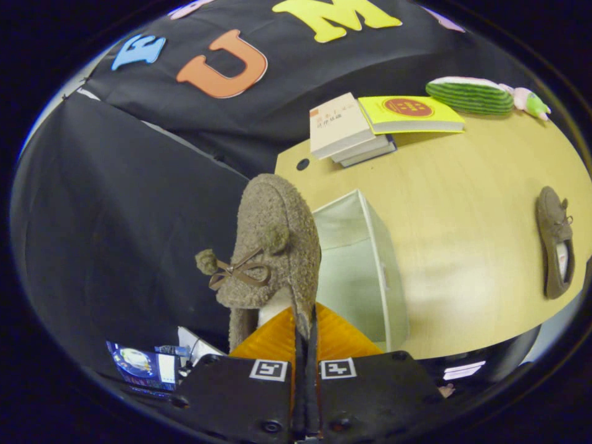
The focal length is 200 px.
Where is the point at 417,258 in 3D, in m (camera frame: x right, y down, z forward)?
(0.235, 0.082, 0.329)

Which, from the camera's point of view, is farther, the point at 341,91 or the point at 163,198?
the point at 163,198

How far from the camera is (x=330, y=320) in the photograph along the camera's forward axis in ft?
0.360

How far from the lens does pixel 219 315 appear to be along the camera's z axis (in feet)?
2.901

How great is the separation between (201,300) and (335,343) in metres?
0.964

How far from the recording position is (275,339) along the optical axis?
90 mm

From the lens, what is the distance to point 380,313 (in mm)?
320

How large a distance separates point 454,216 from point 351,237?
233 mm

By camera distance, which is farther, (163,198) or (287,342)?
(163,198)

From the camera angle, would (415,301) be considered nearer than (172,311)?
Yes

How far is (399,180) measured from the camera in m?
0.431

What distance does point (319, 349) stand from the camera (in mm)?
80

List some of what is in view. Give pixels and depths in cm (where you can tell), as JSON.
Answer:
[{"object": "white storage box", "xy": [365, 265], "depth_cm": 39.3}, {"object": "fuzzy brown shoe", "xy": [267, 246]}, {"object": "wooden table", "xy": [469, 246], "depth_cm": 26.0}]

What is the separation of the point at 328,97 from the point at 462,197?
0.574 meters

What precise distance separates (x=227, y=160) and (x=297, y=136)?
1.225 feet

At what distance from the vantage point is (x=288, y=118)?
26.46 inches

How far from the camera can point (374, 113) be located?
1.295ft

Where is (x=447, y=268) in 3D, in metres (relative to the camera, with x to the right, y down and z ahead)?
(0.278, 0.098, 0.276)
